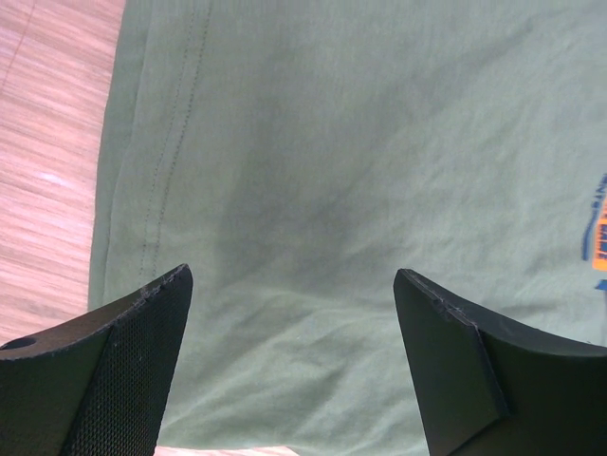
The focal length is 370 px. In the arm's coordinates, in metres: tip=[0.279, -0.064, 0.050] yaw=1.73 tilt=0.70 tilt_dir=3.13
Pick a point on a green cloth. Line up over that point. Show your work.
Green cloth: pixel (302, 149)
Spot straight below the gripper: (286, 252)
Gap right in the image ≈ 0.008 m
Gap up in the image ≈ 0.050 m
Image right, in the arm's axes = (cos(yaw), sin(yaw)) = (cos(1.73), sin(1.73)) = (-0.159, 0.987)
Image up, in the arm's axes = (-sin(yaw), cos(yaw)) = (-0.987, -0.159)
Move = gap right × image right + gap up × image up = 0.008 × (-0.159, 0.987) + 0.050 × (-0.987, -0.159) = (-0.051, 0.000) m
New position = tip + move = (0.279, -0.064) + (-0.051, 0.000) = (0.228, -0.064) m
Length of the move = √((-0.051)² + 0.000²) = 0.051 m
Already lined up (within 0.02 m)? 0.051 ≥ 0.02, so no
